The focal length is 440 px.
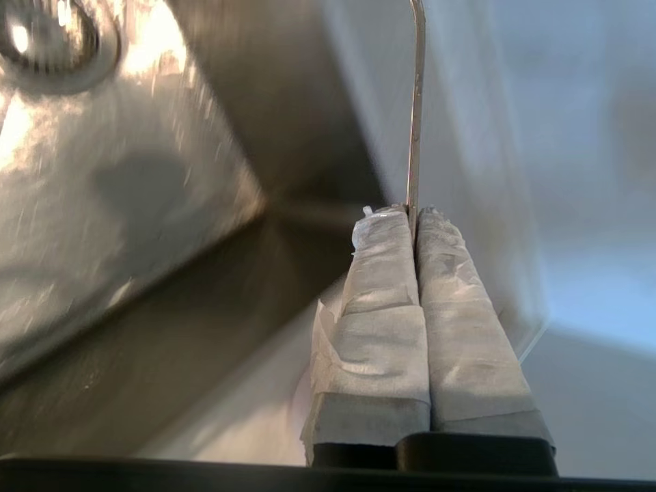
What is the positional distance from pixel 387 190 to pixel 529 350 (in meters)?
0.230

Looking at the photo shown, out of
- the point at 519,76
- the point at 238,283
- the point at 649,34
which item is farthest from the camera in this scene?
the point at 238,283

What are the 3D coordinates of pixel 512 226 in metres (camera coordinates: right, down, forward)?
(0.177, -0.019, 0.407)

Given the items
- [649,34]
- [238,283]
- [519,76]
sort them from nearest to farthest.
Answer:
[649,34] → [519,76] → [238,283]

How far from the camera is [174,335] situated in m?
0.396

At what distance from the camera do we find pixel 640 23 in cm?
25.1

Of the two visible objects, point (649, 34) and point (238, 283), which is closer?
point (649, 34)

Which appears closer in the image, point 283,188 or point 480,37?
point 480,37

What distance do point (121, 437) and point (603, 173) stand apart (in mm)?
396

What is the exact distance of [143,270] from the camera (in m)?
0.484

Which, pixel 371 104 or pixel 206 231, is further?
pixel 206 231

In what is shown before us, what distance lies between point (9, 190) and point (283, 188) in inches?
9.59

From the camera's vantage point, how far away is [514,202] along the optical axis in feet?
1.284

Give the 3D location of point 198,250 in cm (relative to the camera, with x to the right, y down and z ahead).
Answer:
(-14.5, 0.5, 51.4)

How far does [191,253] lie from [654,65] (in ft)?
1.488

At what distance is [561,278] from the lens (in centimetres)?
39.9

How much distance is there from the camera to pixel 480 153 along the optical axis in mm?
387

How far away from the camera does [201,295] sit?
1.439 ft

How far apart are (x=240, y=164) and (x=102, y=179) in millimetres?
143

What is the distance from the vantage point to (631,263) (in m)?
0.336

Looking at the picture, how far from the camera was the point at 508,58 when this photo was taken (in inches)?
12.87

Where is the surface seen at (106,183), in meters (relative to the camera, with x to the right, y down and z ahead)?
(-0.216, -0.061, 0.454)

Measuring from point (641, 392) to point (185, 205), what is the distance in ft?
1.573
